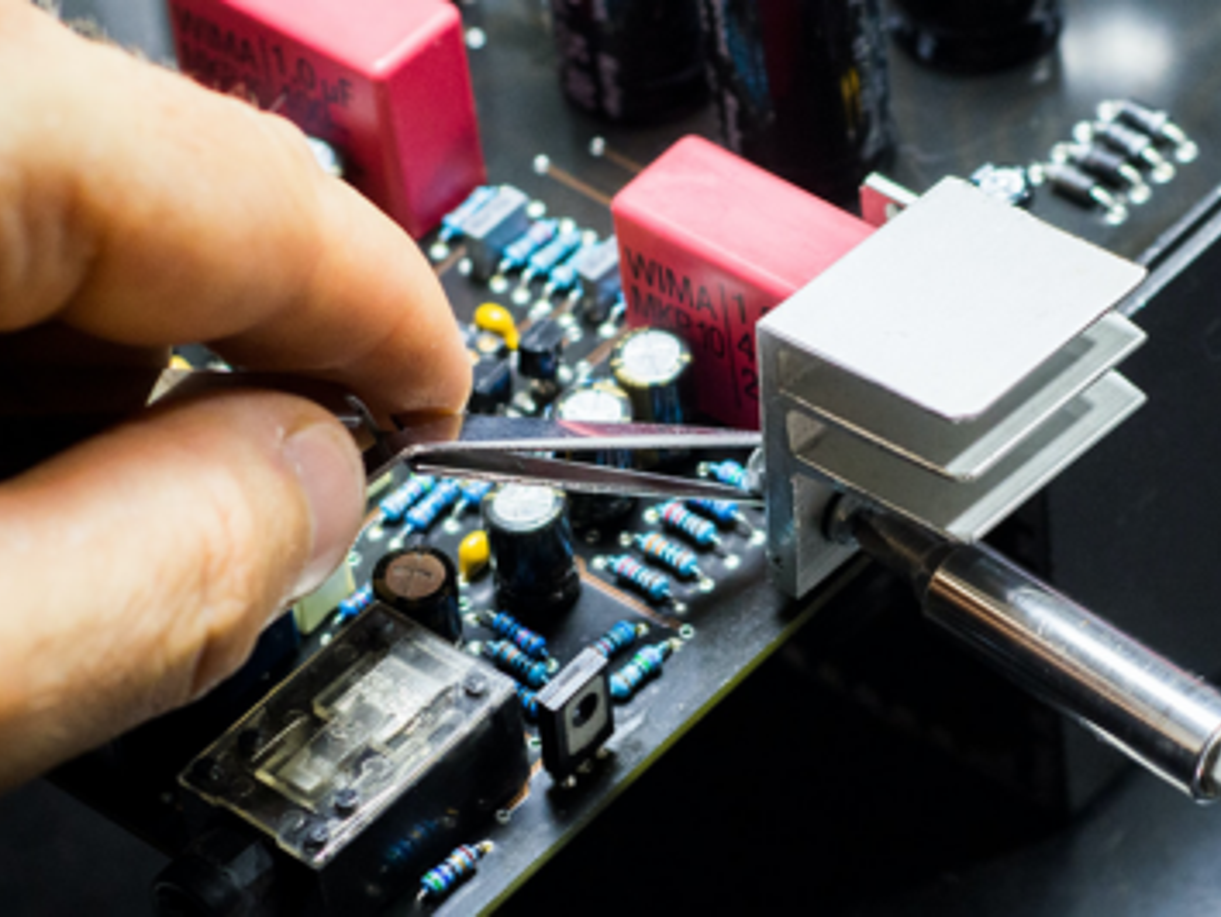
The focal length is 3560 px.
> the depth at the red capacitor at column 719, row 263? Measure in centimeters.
27.9 centimeters
